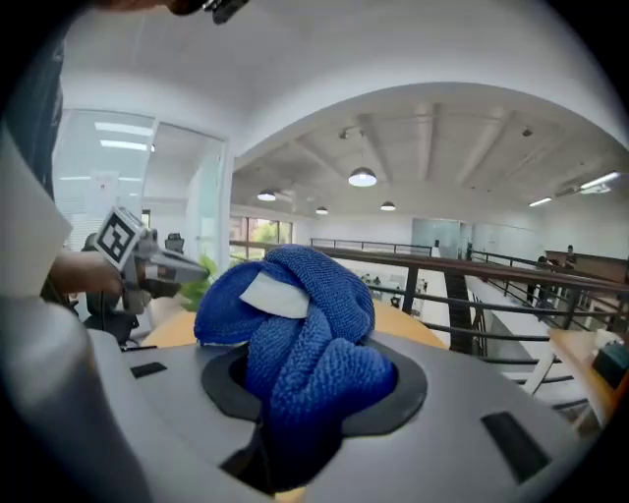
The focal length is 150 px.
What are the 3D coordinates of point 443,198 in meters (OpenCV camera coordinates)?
(5.012, -2.093, 4.583)

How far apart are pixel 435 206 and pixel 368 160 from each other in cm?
336.0

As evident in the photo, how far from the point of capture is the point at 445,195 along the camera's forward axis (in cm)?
450.4

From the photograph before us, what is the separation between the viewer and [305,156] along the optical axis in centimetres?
398.3

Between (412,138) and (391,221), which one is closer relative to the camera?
(412,138)

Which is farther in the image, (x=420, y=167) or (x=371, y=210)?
(x=371, y=210)

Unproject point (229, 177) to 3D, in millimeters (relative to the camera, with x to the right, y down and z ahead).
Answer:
(-1156, -1006, 1708)

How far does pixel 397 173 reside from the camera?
4.734m

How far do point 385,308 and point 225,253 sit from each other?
197.2 centimetres

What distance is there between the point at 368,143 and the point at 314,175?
8.083 feet

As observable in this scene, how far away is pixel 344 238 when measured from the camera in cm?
704.7

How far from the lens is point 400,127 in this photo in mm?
2512

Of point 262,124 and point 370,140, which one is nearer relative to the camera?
point 262,124

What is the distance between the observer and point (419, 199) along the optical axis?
16.815 ft

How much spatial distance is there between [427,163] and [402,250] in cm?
343.9

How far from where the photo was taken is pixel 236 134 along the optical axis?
162.1 centimetres

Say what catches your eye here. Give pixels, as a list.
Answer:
- bunched blue cloth (295, 324)

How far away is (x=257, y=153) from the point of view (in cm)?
166.8
